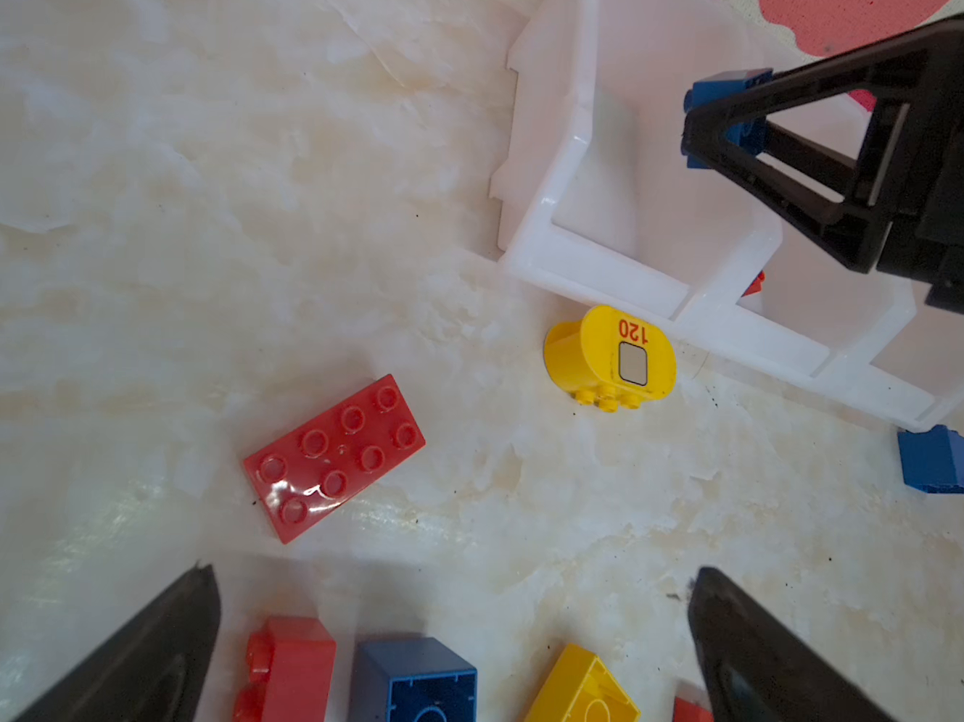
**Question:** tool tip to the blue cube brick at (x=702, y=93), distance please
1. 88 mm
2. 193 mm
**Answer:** 2

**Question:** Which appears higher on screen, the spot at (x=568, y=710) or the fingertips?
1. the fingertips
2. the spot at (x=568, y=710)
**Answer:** 1

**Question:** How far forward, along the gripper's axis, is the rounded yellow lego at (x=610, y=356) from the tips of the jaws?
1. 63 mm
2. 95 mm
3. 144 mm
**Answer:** 3

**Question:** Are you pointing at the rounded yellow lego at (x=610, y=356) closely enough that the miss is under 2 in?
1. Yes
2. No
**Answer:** 2

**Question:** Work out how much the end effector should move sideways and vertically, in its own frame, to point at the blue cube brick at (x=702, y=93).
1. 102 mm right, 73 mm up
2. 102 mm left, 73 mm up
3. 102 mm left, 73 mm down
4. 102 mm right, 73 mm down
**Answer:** 1

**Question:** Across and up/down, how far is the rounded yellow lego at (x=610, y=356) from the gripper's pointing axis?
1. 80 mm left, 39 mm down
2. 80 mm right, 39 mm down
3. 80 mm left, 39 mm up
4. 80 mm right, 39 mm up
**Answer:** 2

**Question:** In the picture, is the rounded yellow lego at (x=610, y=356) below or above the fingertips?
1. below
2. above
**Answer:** 2

